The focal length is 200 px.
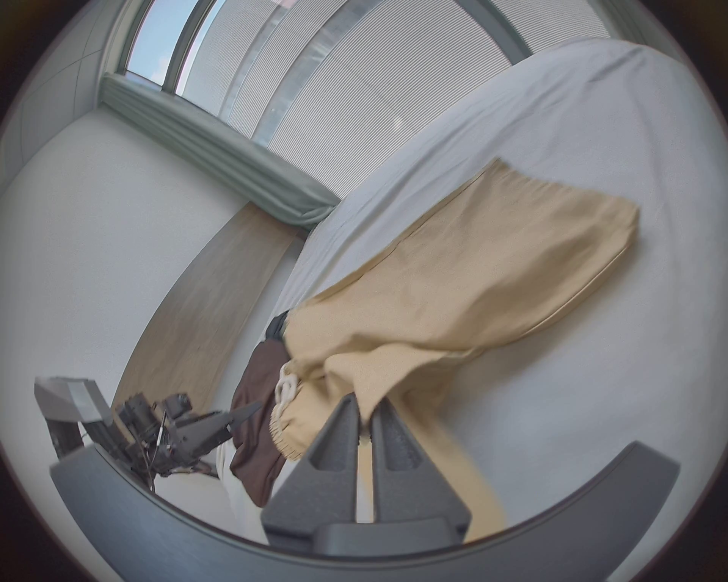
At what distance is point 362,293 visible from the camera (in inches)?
12.88

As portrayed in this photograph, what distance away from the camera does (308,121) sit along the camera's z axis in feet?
2.826

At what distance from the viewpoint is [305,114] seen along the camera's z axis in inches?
32.71

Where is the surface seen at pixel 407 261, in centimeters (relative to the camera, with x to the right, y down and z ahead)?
(6.4, -4.4, 28.2)

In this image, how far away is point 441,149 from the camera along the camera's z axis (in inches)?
16.25

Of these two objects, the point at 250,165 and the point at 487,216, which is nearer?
the point at 487,216

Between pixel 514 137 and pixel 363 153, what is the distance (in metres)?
0.983

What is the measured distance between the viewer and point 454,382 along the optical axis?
137mm

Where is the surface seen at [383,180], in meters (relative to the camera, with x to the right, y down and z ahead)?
(0.074, -0.416, 0.677)

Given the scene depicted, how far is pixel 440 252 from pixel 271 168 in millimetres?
1175

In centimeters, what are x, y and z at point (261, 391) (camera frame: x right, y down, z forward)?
(-22.0, 21.7, 36.9)

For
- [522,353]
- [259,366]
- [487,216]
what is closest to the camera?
[522,353]

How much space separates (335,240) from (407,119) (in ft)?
2.674

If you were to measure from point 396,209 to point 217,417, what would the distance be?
0.470 m

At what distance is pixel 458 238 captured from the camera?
0.703 ft

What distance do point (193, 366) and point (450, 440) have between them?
3.084 feet

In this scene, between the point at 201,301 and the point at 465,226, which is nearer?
the point at 465,226

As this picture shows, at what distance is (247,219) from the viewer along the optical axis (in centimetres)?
105.2

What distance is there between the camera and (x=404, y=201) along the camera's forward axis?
1.335 ft

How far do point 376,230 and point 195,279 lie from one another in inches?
35.25

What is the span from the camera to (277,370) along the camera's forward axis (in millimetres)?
386

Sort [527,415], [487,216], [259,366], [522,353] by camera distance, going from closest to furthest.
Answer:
[527,415] < [522,353] < [487,216] < [259,366]
